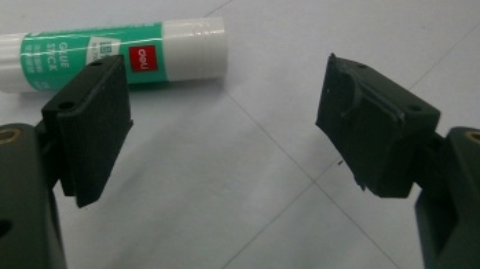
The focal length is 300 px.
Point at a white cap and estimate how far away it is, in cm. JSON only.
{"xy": [193, 37], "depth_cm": 12.3}
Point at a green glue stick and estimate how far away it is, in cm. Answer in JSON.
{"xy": [173, 51], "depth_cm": 12.1}
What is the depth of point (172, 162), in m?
0.12
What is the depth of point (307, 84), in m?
0.14
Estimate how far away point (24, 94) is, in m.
0.14
